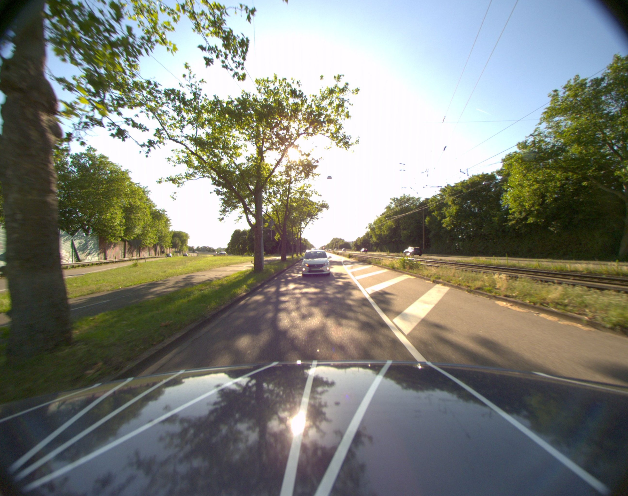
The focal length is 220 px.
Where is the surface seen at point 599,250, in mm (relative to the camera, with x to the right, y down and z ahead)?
(28073, -21, 21751)

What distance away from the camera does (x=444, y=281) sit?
349 inches

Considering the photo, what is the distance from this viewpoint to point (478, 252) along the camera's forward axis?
37.6 meters

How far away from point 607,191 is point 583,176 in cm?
226

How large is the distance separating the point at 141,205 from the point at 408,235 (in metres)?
65.2

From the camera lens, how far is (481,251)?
37812mm

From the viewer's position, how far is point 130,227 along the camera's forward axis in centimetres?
4436

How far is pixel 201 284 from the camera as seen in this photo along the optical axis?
11.8m

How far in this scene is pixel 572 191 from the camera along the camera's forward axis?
2474 centimetres

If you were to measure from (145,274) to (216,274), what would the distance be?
6.24 meters

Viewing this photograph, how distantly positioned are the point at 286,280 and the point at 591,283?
13.7m

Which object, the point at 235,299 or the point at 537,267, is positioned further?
the point at 537,267

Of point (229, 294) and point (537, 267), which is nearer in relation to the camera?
point (229, 294)

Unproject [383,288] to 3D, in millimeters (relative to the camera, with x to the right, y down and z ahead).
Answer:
(2776, 1543, 8956)

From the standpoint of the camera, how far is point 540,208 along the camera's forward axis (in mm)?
25758

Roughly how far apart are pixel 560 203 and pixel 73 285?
4317 cm

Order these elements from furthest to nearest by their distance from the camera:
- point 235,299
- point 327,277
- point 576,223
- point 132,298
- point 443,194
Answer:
point 443,194 → point 576,223 → point 327,277 → point 132,298 → point 235,299

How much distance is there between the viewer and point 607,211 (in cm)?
2155

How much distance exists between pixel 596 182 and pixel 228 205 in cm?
3738

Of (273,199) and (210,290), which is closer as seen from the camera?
(210,290)

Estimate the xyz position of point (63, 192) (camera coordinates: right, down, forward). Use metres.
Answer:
(-35.36, -8.20, 31.00)

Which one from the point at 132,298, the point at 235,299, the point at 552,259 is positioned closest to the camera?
the point at 235,299

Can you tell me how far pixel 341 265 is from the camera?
71.0 ft
